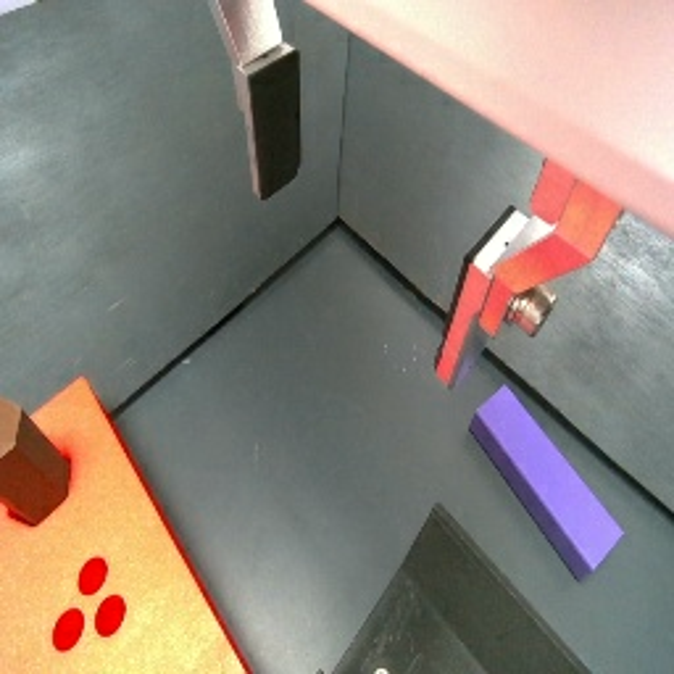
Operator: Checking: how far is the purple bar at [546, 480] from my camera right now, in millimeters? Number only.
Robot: 274
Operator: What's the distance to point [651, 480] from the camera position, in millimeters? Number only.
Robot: 280
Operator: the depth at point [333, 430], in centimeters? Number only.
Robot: 31.3
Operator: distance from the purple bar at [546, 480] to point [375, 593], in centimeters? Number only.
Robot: 12.7
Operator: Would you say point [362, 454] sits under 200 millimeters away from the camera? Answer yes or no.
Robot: No.
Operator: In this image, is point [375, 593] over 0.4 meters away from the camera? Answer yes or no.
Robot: No.
